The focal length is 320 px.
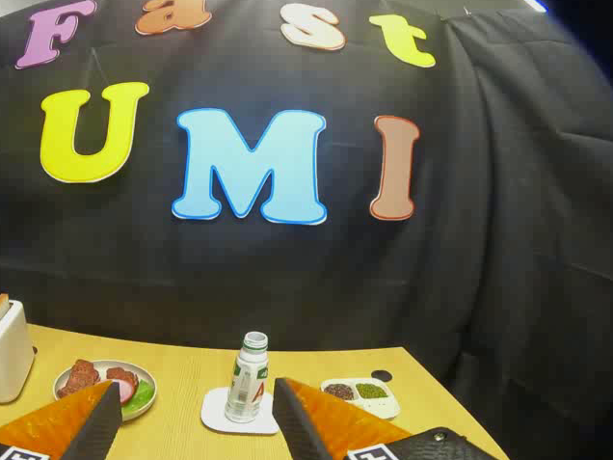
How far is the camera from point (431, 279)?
83.5cm

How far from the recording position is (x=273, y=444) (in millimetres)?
400

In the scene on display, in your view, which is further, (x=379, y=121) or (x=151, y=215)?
(x=379, y=121)

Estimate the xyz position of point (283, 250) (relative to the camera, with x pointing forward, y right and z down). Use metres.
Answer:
(0.733, -0.052, 0.053)

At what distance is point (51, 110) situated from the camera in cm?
54.9

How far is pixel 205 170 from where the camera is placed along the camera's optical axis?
66.4 cm

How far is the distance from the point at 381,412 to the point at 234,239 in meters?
0.534

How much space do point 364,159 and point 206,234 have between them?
428mm

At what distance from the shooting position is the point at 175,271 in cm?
68.3

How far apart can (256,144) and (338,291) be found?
1.466 feet

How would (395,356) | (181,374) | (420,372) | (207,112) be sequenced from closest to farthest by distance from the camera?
1. (181,374)
2. (207,112)
3. (420,372)
4. (395,356)

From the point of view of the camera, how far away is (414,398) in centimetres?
58.4

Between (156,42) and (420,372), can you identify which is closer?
(156,42)

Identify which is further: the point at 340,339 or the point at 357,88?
the point at 340,339

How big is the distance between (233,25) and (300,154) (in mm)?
422

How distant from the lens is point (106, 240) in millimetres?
634

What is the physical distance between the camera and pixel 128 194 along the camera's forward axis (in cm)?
63.2

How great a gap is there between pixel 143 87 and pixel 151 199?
0.317 m

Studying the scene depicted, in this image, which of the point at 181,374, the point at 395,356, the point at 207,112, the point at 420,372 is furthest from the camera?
the point at 395,356

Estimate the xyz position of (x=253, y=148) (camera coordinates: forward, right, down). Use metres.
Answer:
(0.686, -0.110, -0.210)

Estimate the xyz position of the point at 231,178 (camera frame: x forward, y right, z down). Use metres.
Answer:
(0.680, -0.160, -0.131)

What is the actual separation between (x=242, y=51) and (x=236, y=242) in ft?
1.748

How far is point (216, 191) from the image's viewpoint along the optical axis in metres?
0.679
